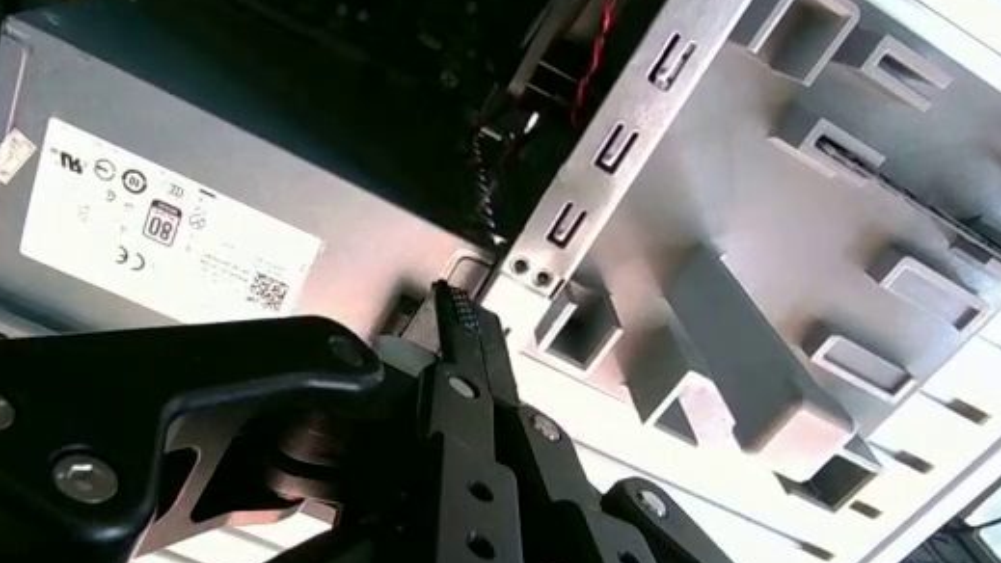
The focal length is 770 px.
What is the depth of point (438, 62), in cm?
31.8
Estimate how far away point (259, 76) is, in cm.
24.6
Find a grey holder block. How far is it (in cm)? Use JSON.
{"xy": [793, 425], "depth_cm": 25.2}
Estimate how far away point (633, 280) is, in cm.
37.8
